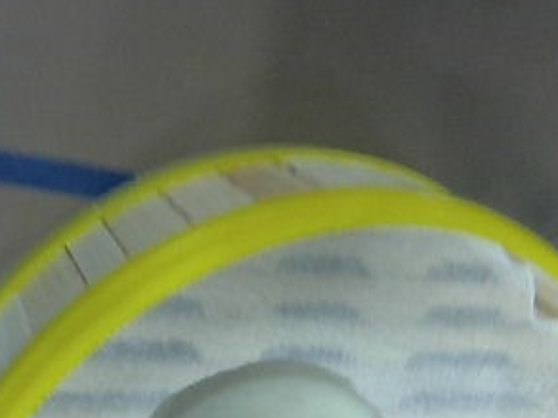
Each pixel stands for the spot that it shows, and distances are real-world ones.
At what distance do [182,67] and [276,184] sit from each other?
4.6cm

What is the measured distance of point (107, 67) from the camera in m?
0.23

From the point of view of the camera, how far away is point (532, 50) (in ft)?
0.91

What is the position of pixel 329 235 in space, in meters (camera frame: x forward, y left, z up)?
(0.216, -0.012, -0.006)

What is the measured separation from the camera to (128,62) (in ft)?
0.75

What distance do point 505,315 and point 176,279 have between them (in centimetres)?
10.4

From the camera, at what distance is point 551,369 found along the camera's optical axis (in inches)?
10.11

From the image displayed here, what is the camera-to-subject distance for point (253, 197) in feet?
0.67

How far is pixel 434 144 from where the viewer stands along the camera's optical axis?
27.1 cm

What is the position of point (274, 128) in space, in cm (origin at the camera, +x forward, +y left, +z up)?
(24.8, 0.1, 2.3)

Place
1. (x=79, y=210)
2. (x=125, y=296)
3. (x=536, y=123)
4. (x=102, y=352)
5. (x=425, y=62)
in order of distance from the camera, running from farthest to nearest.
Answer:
(x=536, y=123), (x=425, y=62), (x=79, y=210), (x=102, y=352), (x=125, y=296)

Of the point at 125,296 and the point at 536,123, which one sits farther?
the point at 536,123

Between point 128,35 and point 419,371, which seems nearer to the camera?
point 128,35

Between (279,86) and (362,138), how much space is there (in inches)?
1.19

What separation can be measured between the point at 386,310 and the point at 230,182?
55 millimetres

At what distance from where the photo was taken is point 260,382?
0.15 meters

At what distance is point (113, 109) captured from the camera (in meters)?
0.23

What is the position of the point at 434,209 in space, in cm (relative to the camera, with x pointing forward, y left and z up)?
(21.2, -3.6, 0.0)

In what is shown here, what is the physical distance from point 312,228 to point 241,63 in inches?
2.57

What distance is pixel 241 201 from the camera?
201 millimetres

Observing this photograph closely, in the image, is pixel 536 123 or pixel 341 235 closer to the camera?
pixel 341 235

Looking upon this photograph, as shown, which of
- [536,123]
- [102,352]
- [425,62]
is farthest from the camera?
[536,123]

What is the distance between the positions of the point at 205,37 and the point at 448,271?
3.50 inches
